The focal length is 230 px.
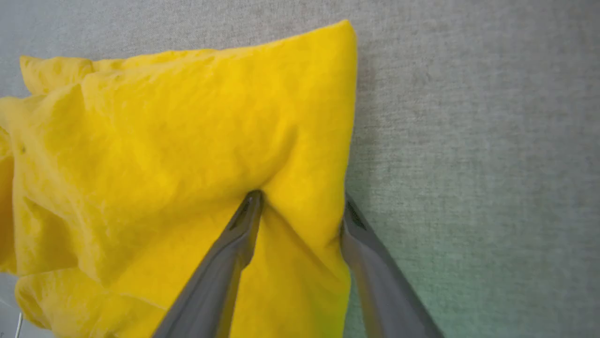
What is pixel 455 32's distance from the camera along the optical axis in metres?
0.085

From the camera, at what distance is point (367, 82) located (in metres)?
0.095

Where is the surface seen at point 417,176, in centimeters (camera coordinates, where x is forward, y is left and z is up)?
(8.8, -4.6, -0.3)

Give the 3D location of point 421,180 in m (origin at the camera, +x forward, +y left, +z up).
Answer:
(0.088, -0.047, -0.005)

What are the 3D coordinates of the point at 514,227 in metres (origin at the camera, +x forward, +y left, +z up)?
(0.076, -0.074, -0.021)

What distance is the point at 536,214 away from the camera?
0.241 feet

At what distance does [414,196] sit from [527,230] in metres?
0.037

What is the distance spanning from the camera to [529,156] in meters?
0.075

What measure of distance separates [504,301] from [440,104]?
0.240ft

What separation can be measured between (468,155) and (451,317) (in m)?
0.060

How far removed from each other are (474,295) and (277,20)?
140 millimetres

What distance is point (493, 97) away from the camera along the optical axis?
80 mm

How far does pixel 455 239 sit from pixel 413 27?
8.3 cm

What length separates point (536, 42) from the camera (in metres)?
0.077

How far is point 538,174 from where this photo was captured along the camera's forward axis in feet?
0.243

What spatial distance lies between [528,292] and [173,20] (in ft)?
0.669

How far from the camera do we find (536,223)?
7.3 cm

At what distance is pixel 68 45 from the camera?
168 millimetres
